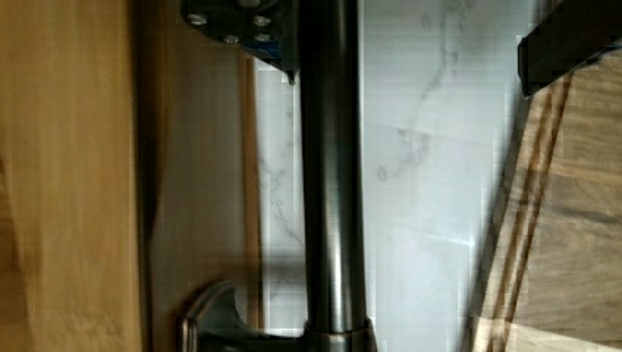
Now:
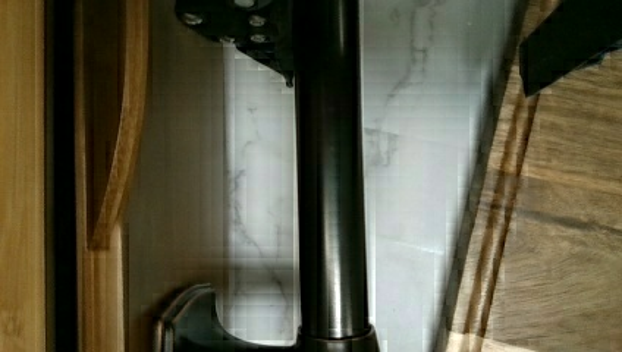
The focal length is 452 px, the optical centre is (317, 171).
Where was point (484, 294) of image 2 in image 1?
[512, 283]
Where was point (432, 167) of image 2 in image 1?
[462, 165]
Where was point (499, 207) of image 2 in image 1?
[527, 203]
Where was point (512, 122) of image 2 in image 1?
[540, 123]
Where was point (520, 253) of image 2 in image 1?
[547, 245]
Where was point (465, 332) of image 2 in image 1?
[494, 317]
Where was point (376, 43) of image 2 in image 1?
[408, 47]
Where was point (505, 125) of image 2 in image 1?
[533, 126]
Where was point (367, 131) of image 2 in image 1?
[399, 131]
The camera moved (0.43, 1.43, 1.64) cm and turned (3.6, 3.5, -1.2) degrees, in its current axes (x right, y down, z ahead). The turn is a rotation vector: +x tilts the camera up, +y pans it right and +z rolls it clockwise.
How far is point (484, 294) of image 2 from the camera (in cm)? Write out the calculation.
Match in image 1: (512, 283)
Lens distortion: small
Corrected for the turn = (512, 283) rotated by (-3.6, -3.5, 1.2) degrees = (481, 314)
Parallax in y = 314 - 294 = 20 px
Pixels from centre = 314 - 171 = 143 px
Depth = (focal length * move down - pixels from centre * move ahead) / parallax = (452 * 1.43 - 143 * 1.64) / 20 = (646.36 - 234.52) / 20 = 411.84 / 20 = 20.6 cm
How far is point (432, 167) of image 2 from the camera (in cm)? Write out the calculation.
Match in image 1: (462, 165)
Lens distortion: small
Corrected for the turn = (462, 165) rotated by (-3.6, -3.5, 1.2) degrees = (432, 196)
Parallax in y = 196 - 167 = 29 px
Pixels from centre = 196 - 171 = 25 px
Depth = (focal length * move down - pixels from centre * move ahead) / parallax = (452 * 1.43 - 25 * 1.64) / 29 = (646.36 - 41) / 29 = 605.36 / 29 = 20.9 cm
